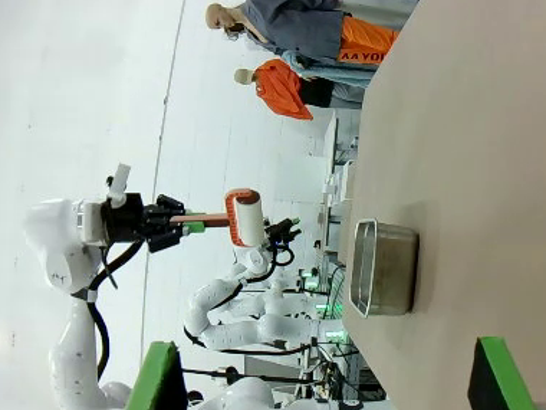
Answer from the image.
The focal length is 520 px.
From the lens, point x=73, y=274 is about 3.0 feet away.
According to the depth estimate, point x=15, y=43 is 14.4 feet from the camera.
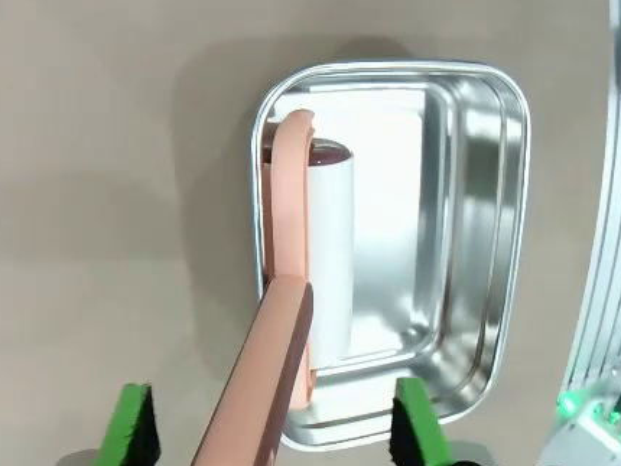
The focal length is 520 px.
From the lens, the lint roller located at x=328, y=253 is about 0.7 feet away.
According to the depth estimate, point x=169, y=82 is 0.7 feet from the camera.
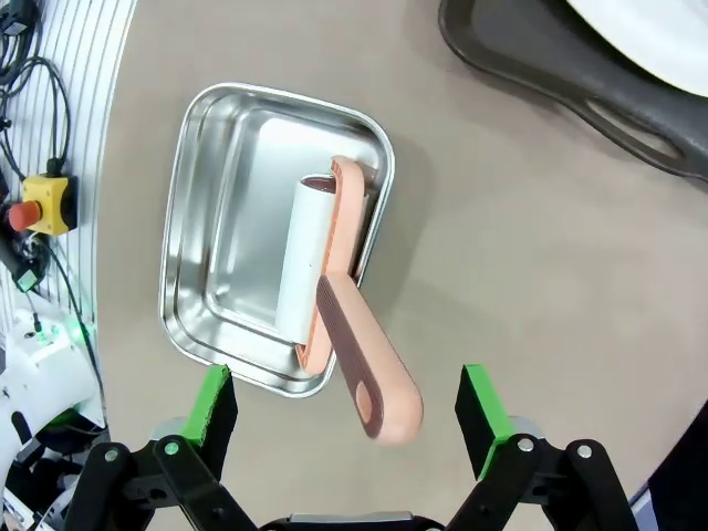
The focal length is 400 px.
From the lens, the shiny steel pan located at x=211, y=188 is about 0.9 feet away.
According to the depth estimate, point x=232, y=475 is 1.2 feet from the camera.
